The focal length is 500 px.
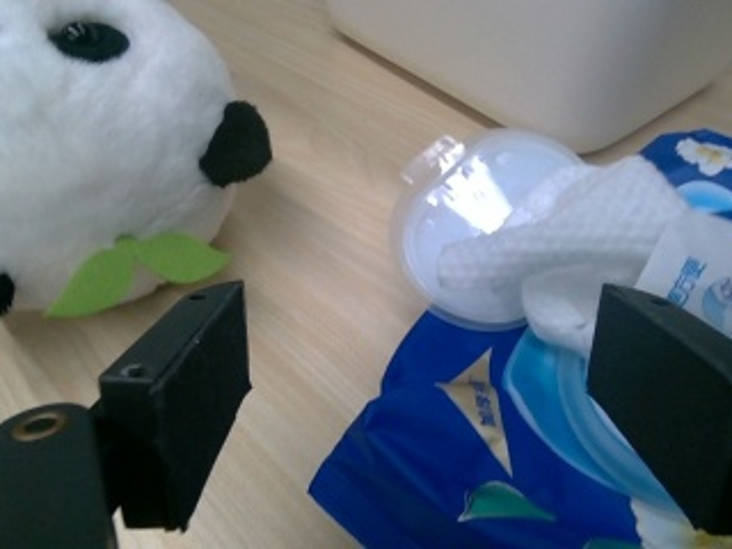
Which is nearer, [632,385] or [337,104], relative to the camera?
[632,385]

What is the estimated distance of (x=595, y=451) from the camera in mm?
133

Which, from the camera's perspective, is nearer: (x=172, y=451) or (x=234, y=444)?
(x=172, y=451)

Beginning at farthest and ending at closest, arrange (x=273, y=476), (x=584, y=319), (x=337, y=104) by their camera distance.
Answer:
1. (x=337, y=104)
2. (x=273, y=476)
3. (x=584, y=319)

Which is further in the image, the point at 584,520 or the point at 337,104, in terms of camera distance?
the point at 337,104

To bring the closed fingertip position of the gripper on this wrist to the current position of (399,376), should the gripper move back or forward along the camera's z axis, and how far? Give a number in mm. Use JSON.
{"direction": "forward", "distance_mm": 25}

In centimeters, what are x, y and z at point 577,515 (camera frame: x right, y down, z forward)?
(5.1, 5.8, 11.9)

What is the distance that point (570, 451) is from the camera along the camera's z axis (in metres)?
0.133

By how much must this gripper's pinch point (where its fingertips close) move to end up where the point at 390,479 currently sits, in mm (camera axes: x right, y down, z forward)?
(-4, 42, 11)

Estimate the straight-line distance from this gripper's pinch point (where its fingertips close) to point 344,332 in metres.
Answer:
0.092

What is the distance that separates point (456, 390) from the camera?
13.6 centimetres

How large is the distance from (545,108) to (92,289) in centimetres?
22.1

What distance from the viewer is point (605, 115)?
24.4 cm

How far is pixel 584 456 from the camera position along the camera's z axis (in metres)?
0.133

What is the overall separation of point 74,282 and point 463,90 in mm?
225

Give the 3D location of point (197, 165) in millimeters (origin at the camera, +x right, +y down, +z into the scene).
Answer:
(-61, -39, 180)

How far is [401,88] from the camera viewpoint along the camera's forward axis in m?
0.325

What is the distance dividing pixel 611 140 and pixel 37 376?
28.8 cm

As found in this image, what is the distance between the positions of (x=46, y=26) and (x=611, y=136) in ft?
0.821

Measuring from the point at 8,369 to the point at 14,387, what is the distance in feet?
0.035

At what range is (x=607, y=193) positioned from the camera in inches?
5.11

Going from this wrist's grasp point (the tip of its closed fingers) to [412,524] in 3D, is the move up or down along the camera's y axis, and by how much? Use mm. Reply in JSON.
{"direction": "down", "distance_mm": 53}

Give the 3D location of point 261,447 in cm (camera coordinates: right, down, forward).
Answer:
(-3.6, 6.0, 17.1)

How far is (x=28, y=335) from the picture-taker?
20.4 cm

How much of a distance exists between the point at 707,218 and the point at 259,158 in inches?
5.80

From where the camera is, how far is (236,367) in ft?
0.305

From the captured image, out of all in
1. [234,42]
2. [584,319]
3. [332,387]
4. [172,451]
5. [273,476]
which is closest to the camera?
[172,451]
